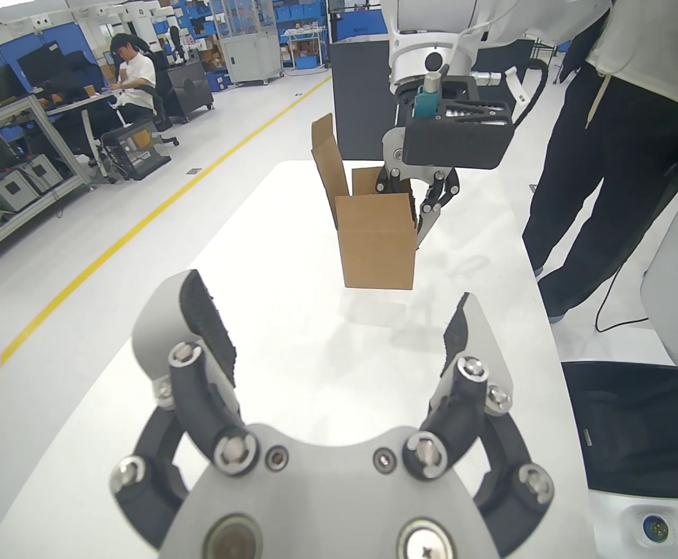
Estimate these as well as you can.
<question>Along the viewing direction, how far away is the carton at (377, 242)?
1) 27 centimeters
2) 44 centimeters
3) 10 centimeters
4) 16 centimeters</question>
<answer>1) 27 centimeters</answer>
<question>Is it more than 50 centimeters from the camera to the spot at (399, 69)?
1) No
2) Yes</question>
<answer>1) No</answer>
<question>Of the two, the spot at (357, 11) and the spot at (143, 337), which one is farther back?
1) the spot at (357, 11)
2) the spot at (143, 337)</question>
<answer>1) the spot at (357, 11)</answer>
